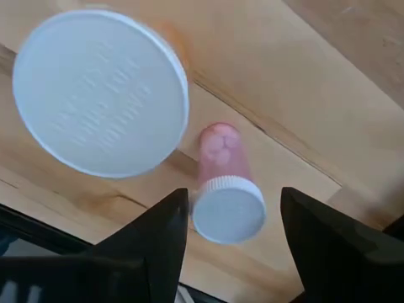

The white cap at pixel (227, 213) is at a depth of 9.6 centimetres.
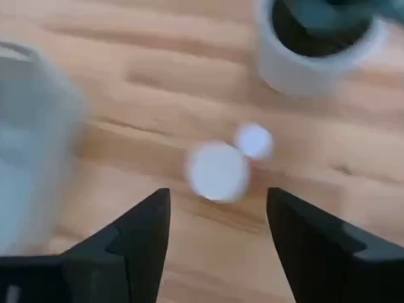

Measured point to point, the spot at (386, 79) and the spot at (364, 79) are 1.9 centimetres apart.
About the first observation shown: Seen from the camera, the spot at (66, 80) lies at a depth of 7.0 centimetres.
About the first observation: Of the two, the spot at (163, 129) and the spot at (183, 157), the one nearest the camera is the spot at (163, 129).
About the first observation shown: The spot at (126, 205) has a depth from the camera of 17.2 centimetres.
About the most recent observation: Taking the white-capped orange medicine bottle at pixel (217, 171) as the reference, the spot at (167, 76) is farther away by 8.1 centimetres.
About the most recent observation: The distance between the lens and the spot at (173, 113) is 28.7 centimetres.
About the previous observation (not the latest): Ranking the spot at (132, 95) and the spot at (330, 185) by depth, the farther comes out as the spot at (330, 185).
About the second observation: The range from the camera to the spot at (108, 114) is 29.5 centimetres.
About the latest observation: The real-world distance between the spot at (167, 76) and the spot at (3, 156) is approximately 20.5 centimetres.
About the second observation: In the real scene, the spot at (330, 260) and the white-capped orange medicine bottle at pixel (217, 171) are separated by 14.8 centimetres, point to point.
